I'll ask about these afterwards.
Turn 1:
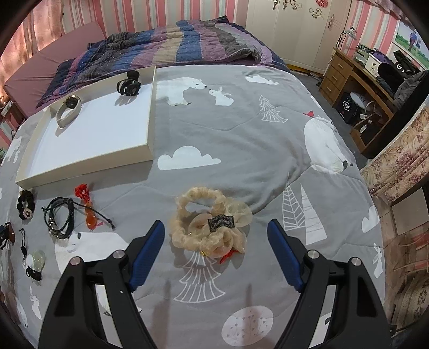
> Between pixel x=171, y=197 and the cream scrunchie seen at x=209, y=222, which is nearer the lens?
Of pixel x=171, y=197 and the cream scrunchie seen at x=209, y=222, the one nearer the lens is the cream scrunchie seen at x=209, y=222.
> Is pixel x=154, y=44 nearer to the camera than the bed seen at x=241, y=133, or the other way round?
Of the bed seen at x=241, y=133 and pixel x=154, y=44, nearest the camera position is the bed seen at x=241, y=133.
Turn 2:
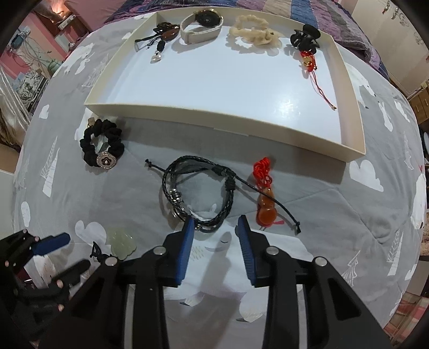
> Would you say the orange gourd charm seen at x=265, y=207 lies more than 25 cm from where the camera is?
no
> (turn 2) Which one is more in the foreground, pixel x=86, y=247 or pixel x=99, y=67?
Of the two, pixel x=86, y=247 and pixel x=99, y=67, the one nearest the camera is pixel x=86, y=247.
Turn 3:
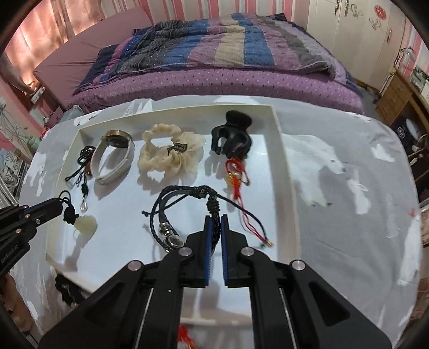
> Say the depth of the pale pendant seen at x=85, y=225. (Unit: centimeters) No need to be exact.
From the lens, the pale pendant seen at x=85, y=225 is about 16 cm away.
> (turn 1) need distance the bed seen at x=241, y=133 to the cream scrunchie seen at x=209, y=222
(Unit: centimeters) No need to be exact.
A straight line from the bed seen at x=241, y=133 to the cream scrunchie seen at x=209, y=222 would be 14 cm long.
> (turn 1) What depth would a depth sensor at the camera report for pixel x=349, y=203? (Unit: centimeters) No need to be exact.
The distance between the lens and pixel x=349, y=203 is 19 cm.
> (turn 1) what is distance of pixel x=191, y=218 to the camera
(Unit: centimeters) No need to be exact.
From the lens, pixel x=191, y=218 is about 18 cm away.
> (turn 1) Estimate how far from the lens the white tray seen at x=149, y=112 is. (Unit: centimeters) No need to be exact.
In camera coordinates, the white tray seen at x=149, y=112 has a depth of 21 cm.
